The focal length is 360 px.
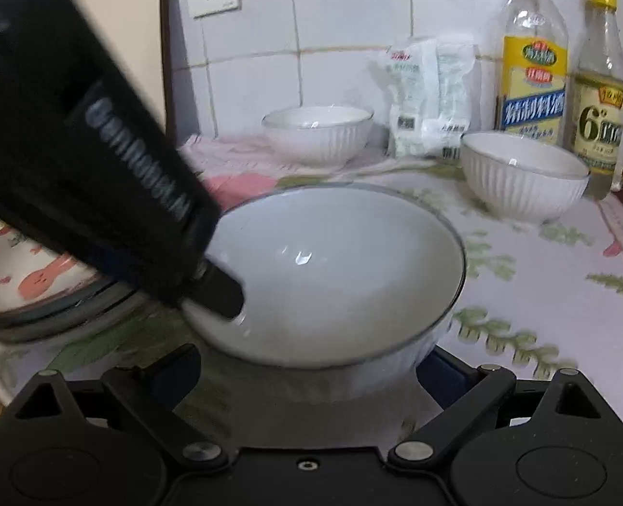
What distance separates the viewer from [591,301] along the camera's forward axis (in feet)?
0.606

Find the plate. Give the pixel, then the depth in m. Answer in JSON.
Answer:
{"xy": [23, 280], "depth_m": 0.208}

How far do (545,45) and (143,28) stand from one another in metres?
0.545

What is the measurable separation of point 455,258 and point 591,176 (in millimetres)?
316

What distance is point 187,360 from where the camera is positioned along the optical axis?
111 millimetres

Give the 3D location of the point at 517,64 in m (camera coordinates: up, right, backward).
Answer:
(0.194, 0.209, -0.285)

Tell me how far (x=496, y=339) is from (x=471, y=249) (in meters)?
0.089

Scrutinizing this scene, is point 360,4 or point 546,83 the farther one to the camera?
point 360,4

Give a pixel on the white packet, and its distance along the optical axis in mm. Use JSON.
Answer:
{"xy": [431, 99], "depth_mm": 360}

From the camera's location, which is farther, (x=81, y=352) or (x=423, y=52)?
(x=423, y=52)

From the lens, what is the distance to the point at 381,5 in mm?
355

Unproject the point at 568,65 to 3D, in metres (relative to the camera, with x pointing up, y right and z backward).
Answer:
(0.223, 0.301, -0.297)

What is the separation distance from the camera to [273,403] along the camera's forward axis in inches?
5.93

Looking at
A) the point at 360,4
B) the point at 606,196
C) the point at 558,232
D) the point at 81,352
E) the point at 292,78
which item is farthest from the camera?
the point at 292,78

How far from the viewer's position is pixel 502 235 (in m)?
0.257

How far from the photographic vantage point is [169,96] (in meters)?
0.484

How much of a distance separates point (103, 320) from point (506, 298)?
23.4cm

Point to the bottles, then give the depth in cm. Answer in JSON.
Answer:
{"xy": [534, 62], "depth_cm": 27.5}

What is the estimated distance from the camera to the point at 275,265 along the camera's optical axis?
0.625 feet

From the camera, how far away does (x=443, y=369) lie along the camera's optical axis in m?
0.105
